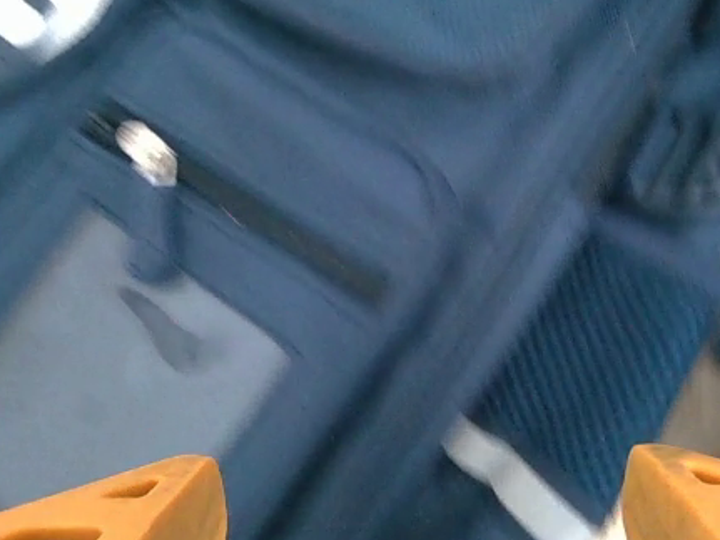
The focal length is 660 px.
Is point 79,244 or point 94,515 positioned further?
point 79,244

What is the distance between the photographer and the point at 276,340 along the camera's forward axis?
0.174m

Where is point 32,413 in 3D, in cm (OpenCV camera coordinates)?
(-9.0, 4.0, 19.0)

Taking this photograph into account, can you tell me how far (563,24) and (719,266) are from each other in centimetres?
7.5

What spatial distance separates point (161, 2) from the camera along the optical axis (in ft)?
0.652

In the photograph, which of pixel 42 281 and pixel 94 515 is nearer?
pixel 94 515

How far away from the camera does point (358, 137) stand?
179 mm

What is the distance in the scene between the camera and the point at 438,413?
164 mm

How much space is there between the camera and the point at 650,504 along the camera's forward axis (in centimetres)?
8.2

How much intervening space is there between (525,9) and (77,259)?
14.4 centimetres

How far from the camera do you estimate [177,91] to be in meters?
0.190

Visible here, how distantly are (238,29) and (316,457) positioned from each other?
121 mm

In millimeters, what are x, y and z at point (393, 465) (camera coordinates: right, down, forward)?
(9, 48, 164)

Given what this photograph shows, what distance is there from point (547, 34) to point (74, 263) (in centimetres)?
14.7

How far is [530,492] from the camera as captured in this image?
0.505 ft

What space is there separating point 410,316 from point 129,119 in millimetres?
101

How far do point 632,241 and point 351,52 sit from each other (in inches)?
3.55

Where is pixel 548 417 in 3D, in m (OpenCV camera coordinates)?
(0.046, 0.036, 0.158)

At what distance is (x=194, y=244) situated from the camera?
0.607 feet

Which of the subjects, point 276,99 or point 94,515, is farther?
point 276,99

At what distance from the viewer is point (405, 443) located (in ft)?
0.538
